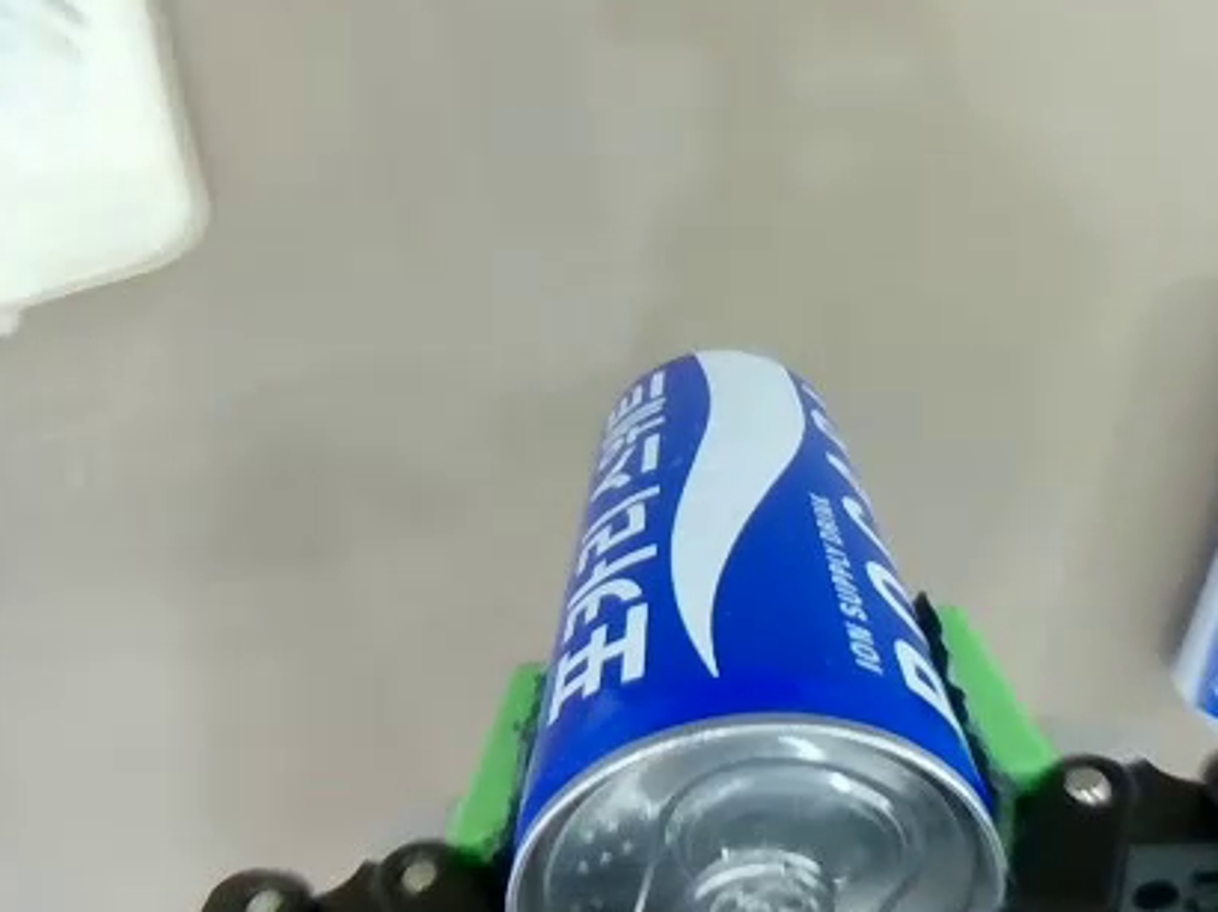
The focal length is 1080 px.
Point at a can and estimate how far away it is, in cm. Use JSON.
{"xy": [759, 845], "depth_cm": 10.3}
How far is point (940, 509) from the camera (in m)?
0.31
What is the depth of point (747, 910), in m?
0.10
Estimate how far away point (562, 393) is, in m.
0.29
